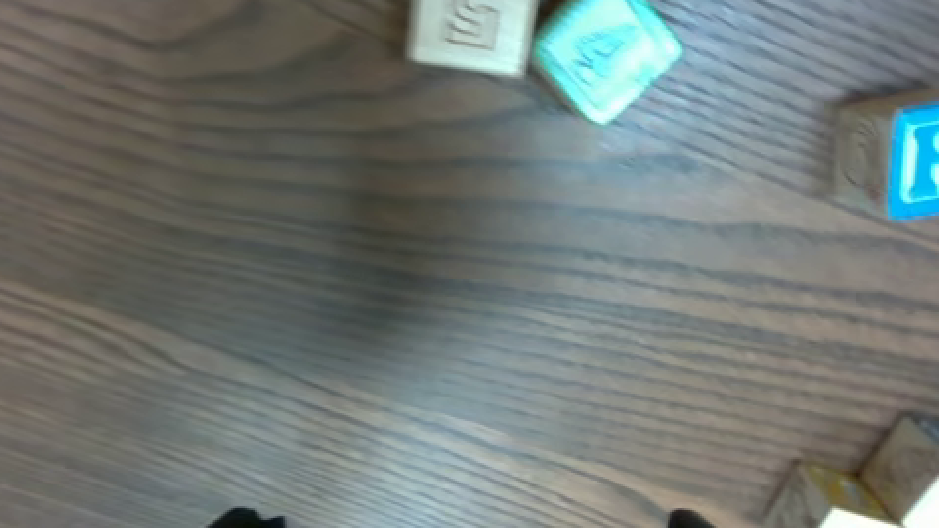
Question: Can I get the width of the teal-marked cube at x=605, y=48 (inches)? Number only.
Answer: 1.2

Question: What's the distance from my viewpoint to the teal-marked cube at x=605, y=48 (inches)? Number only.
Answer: 6.7

